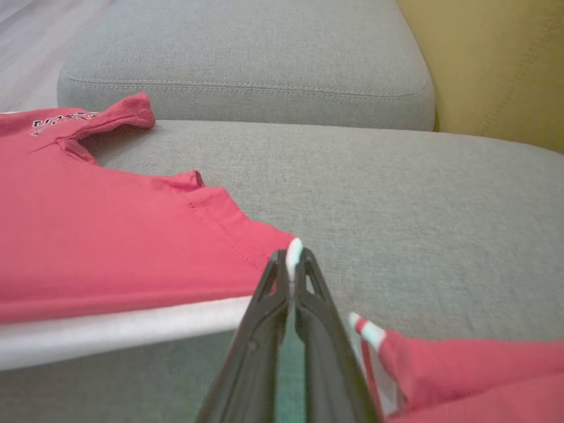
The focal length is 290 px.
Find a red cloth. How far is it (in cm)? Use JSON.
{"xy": [58, 234], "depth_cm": 15.3}
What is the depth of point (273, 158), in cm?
23.6
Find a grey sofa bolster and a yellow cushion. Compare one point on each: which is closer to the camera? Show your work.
Grey sofa bolster: at (247, 58), depth ≈ 37.5 cm
Yellow cushion: at (528, 71), depth ≈ 31.2 cm
Comparison: 31.2 < 37.5
Closer to the camera: yellow cushion
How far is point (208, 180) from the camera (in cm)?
21.3
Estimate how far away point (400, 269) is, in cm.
17.6
